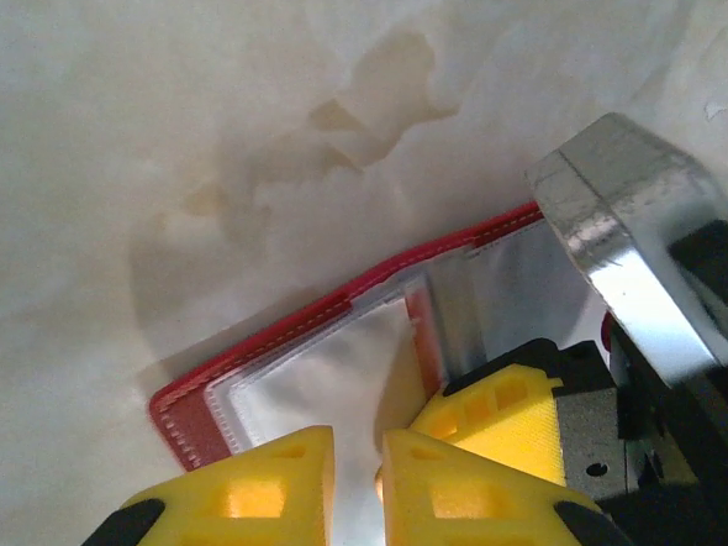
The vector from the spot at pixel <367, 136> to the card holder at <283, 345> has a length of 60 millimeters.
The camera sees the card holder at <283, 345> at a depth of 130 millimeters.
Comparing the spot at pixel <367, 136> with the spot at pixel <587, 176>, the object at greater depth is the spot at pixel <367, 136>.
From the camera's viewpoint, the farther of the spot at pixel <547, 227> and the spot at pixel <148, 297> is the spot at pixel <547, 227>.
